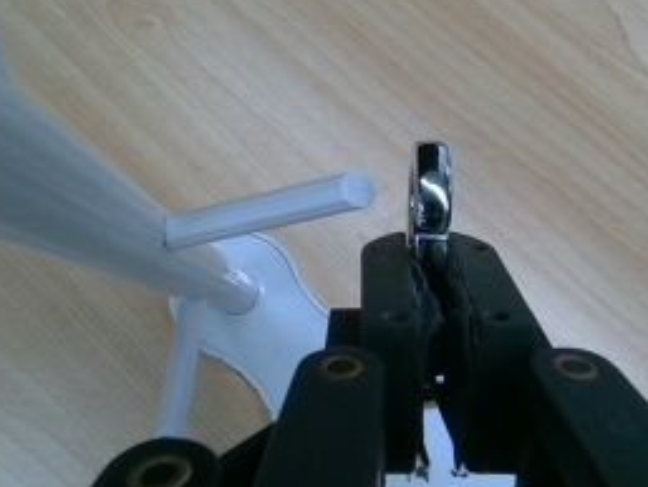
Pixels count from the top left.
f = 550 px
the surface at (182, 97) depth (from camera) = 28.3 centimeters
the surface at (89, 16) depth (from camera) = 29.4 centimeters
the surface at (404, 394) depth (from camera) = 7.8 centimeters
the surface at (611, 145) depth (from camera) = 26.5 centimeters
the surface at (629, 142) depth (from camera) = 26.5 centimeters
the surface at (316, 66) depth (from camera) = 28.2 centimeters
